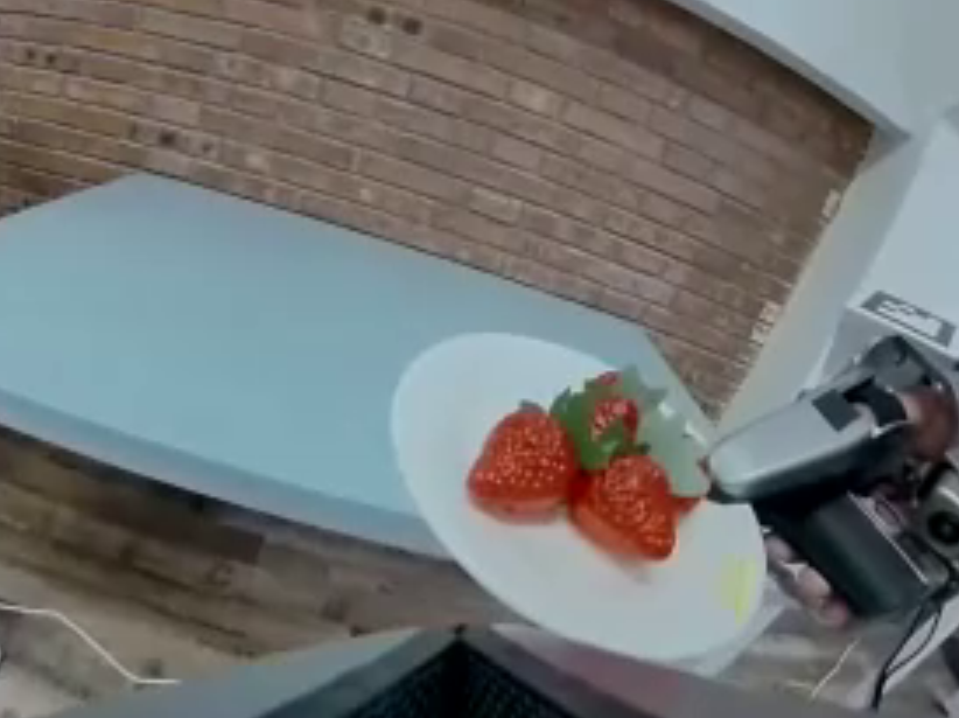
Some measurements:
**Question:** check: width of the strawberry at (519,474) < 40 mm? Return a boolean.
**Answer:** True

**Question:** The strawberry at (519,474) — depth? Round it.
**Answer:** Relative to the camera, the strawberry at (519,474) sits at a depth of 16 cm.

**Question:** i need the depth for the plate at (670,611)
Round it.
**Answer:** Measured from the camera, the plate at (670,611) is 15 cm away.

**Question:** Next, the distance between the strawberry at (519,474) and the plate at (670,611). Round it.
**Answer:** The 3D distance between the strawberry at (519,474) and the plate at (670,611) comes to 6 cm.

